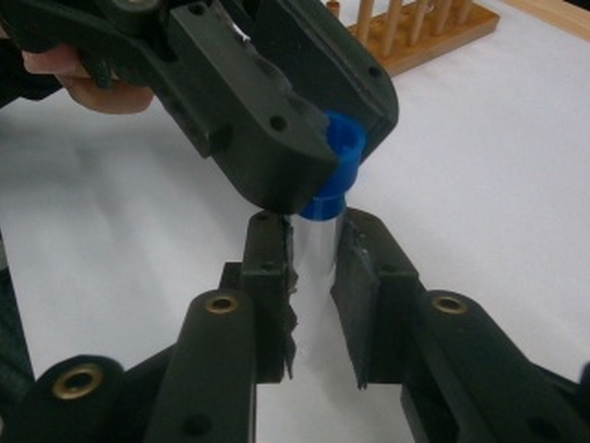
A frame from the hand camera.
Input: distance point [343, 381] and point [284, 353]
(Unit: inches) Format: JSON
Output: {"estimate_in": 5.0}
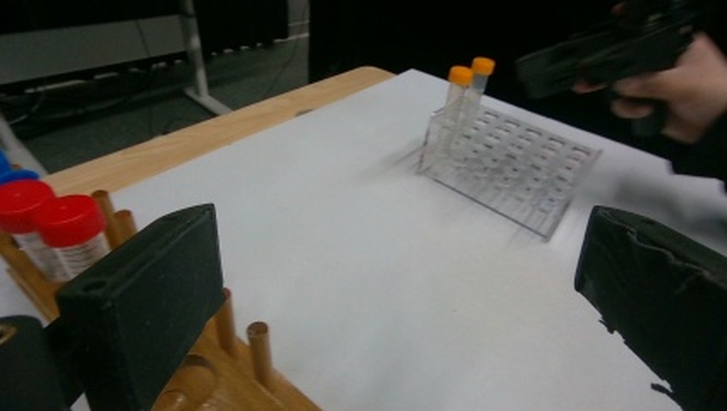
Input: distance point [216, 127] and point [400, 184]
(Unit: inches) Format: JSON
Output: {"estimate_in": 10.3}
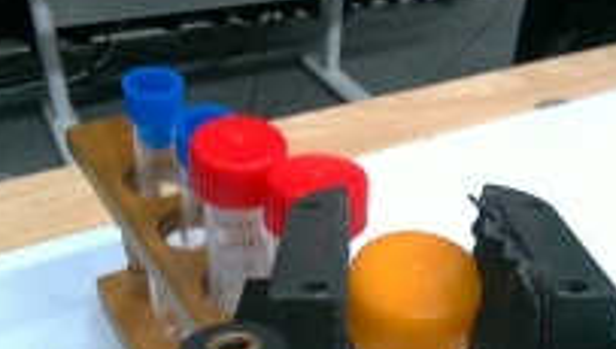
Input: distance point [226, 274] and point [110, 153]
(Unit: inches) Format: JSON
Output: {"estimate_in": 3.6}
